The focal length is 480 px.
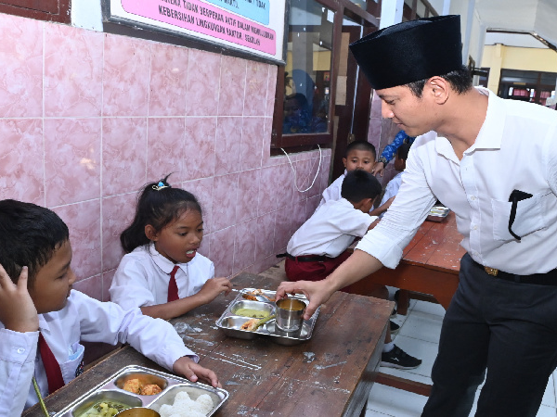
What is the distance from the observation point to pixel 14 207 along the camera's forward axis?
4.00ft

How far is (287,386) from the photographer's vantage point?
1.24m

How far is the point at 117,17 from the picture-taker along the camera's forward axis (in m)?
1.94

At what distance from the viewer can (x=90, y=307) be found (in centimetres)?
152

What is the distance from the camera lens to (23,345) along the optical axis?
105 centimetres

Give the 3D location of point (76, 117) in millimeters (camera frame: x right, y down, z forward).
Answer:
(-787, -357, 1891)

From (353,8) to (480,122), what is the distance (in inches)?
132

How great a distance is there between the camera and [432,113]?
1437 mm

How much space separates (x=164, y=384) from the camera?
1.21 m

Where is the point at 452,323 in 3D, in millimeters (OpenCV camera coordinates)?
(661, 439, 1801)

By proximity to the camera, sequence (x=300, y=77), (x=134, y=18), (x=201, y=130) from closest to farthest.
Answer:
(x=134, y=18)
(x=201, y=130)
(x=300, y=77)

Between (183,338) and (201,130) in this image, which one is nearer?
(183,338)

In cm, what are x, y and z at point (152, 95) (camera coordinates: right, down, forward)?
(-58, -52, 223)

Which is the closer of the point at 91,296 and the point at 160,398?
the point at 160,398

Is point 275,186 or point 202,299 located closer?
point 202,299

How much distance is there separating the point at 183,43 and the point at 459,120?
1477 millimetres

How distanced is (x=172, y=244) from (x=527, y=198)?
1352 millimetres

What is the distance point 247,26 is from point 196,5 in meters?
0.52

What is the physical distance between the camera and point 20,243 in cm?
117

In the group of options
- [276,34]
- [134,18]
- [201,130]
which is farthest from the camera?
[276,34]

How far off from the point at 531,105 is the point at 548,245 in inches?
17.7

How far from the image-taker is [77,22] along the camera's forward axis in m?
1.82

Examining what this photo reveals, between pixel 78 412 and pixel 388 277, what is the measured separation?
5.98 ft
